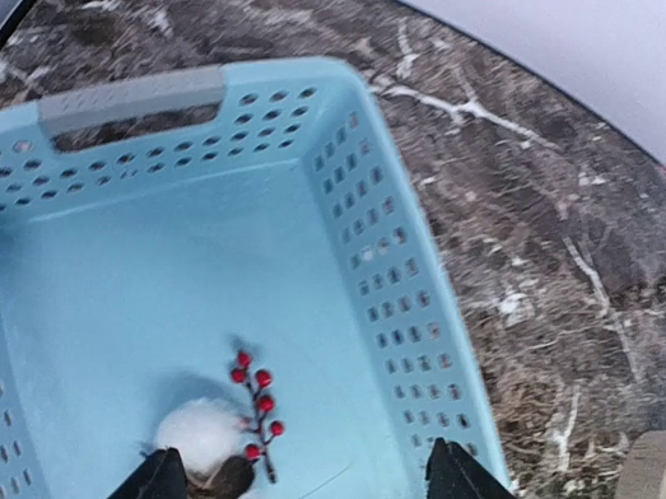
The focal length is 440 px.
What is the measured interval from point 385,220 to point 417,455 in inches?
5.17

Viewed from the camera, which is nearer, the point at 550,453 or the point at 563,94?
the point at 550,453

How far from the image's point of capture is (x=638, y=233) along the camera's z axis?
38.9 centimetres

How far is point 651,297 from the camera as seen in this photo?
0.372 meters

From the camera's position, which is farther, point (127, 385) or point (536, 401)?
point (536, 401)

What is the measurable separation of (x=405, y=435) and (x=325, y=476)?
5.0cm

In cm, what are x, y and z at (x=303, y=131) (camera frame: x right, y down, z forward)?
(-1.6, -6.4, 23.3)

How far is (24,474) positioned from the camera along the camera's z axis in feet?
0.495

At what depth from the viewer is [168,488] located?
0.071 metres

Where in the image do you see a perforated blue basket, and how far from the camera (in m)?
(385, 251), 0.210 m

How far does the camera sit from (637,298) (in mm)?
360

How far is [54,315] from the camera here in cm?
19.3

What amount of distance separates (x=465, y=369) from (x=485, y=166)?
0.200 meters

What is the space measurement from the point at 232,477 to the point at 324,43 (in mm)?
292

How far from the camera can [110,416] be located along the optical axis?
7.49 inches

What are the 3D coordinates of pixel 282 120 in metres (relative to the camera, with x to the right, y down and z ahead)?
(-0.025, -0.065, 0.214)

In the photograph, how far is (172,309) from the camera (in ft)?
0.711

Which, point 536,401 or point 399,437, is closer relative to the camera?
point 399,437
